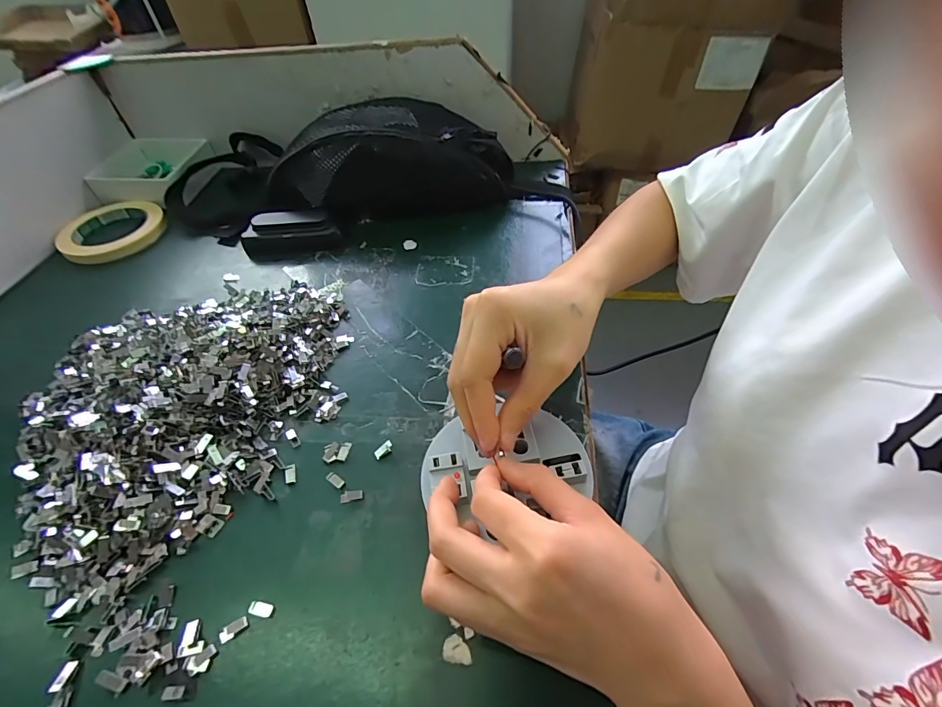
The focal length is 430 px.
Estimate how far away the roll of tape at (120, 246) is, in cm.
50.7
